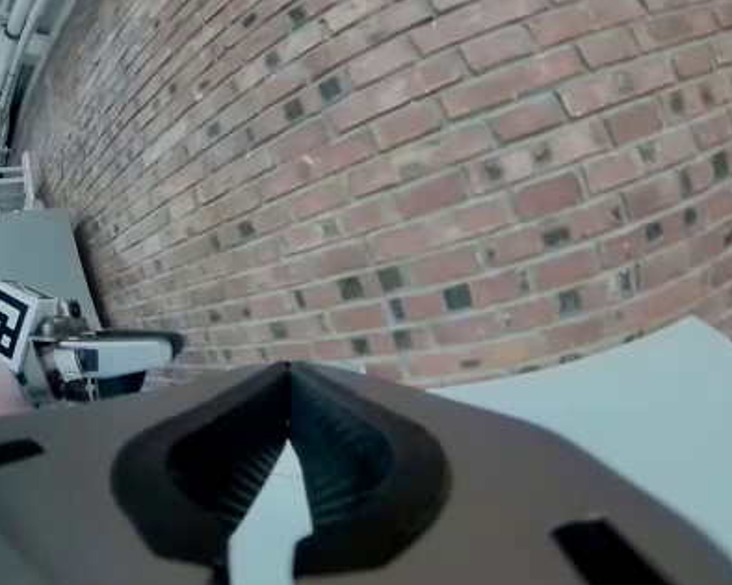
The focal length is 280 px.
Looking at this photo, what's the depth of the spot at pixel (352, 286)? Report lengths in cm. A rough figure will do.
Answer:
I'd say 52 cm.
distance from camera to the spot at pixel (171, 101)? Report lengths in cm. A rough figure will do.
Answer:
Approximately 46 cm.
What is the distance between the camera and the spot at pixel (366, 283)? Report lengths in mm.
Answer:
513 mm.
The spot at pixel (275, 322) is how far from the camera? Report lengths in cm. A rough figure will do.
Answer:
Approximately 60 cm.
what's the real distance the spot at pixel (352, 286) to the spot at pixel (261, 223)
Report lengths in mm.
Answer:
The distance is about 223 mm.
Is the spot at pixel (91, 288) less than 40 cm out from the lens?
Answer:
No
